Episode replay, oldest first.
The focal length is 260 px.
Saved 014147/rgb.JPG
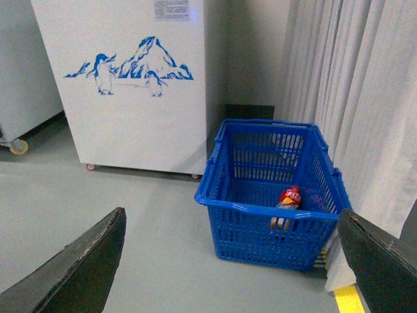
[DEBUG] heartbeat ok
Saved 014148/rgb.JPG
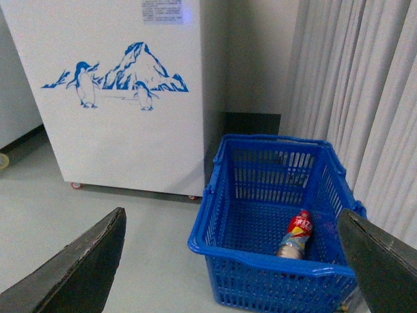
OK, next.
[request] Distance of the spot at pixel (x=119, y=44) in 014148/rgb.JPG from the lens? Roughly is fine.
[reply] Approximately 61 centimeters
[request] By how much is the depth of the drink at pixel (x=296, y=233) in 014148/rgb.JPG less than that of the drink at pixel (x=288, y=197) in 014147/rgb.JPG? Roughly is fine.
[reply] 14 centimeters
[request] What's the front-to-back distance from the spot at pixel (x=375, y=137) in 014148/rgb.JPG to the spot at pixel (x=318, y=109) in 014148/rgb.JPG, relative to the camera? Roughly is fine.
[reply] Approximately 34 centimeters
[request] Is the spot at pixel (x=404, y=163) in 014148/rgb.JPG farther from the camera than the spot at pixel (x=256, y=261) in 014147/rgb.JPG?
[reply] No
